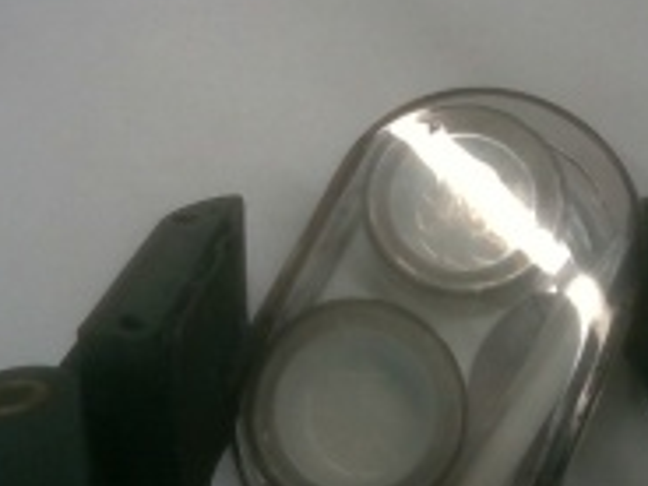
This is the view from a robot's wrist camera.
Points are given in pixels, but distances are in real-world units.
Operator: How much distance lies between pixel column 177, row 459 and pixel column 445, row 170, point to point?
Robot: Looks like 42 millimetres.
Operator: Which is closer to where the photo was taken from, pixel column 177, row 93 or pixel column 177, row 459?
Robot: Pixel column 177, row 459 is closer.
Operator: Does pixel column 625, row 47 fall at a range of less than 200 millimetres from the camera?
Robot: Yes.
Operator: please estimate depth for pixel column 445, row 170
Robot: The depth is 87 millimetres.
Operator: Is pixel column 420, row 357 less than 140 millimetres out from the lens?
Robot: Yes.
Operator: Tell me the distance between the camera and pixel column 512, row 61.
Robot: About 120 millimetres from the camera.
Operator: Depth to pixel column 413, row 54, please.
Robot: 122 millimetres.
